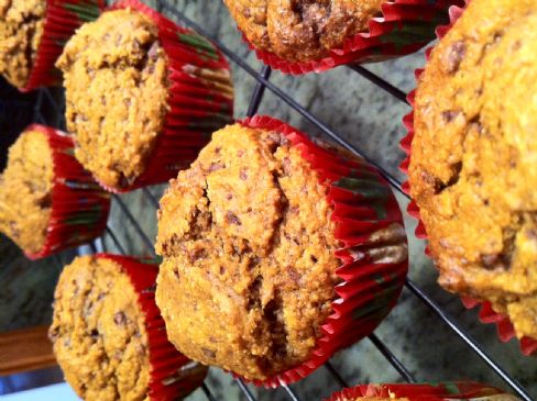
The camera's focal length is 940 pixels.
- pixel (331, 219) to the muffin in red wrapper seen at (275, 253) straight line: 1.8 centimetres
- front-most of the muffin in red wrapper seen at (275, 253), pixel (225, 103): The muffin in red wrapper seen at (275, 253)
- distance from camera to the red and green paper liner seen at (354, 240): 24.7 centimetres
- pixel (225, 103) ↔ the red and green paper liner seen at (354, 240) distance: 11.1 centimetres
